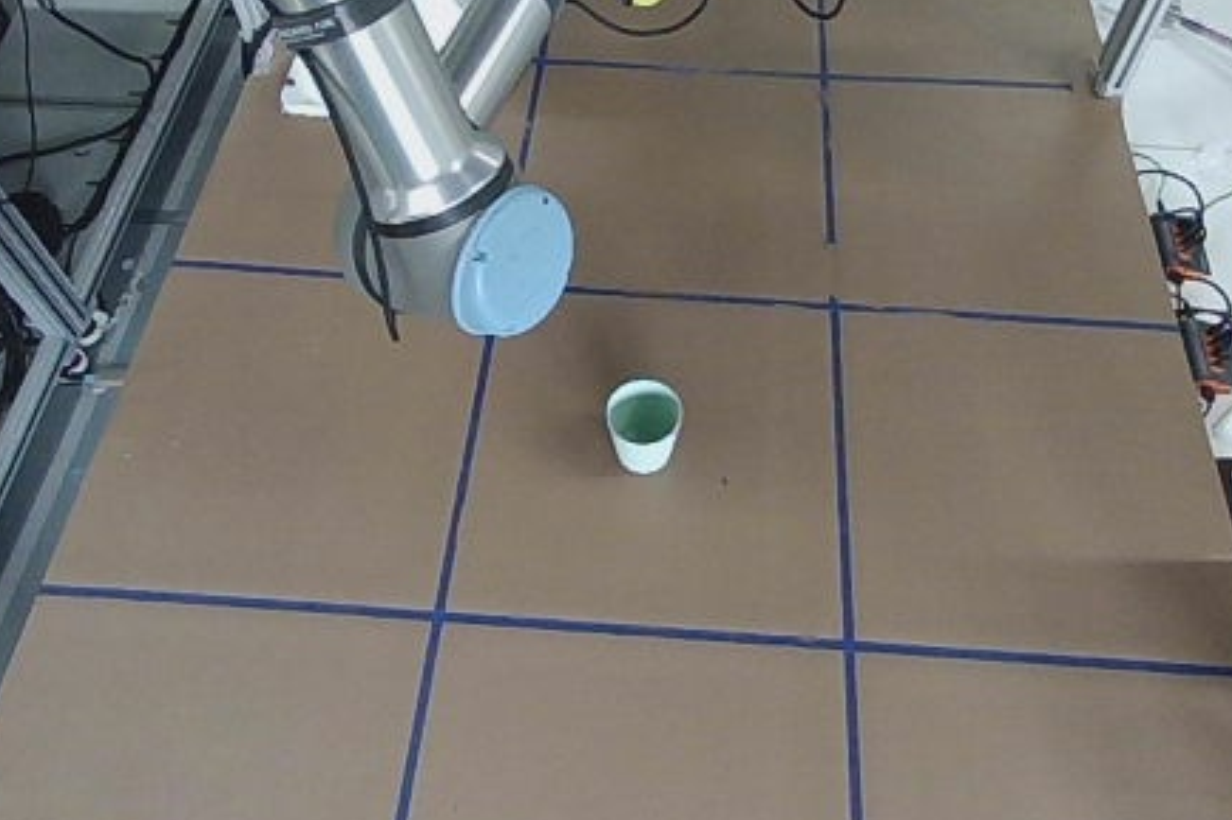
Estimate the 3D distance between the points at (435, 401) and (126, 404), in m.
0.34
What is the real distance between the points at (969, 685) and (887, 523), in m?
0.17
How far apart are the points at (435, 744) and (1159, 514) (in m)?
0.76
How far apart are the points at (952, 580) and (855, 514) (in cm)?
11.3
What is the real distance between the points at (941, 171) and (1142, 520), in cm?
50.7
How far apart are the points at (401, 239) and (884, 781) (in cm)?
63.6
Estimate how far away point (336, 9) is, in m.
0.67
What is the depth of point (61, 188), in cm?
230.4
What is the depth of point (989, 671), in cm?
99.5
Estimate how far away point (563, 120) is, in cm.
141.0
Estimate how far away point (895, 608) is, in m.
1.03
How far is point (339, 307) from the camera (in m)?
1.23
